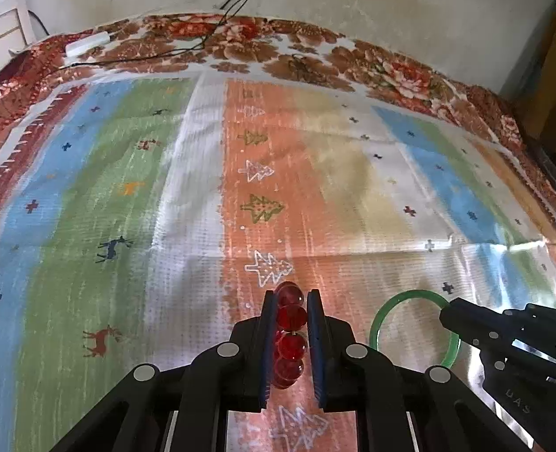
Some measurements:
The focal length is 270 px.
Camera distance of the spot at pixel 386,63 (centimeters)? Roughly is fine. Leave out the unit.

71

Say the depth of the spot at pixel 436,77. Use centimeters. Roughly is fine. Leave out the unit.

76

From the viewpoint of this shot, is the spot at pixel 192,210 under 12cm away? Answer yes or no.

no

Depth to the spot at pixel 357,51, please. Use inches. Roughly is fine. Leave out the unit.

27

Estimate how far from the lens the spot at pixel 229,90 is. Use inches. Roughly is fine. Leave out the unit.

17

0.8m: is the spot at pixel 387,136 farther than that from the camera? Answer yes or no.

no

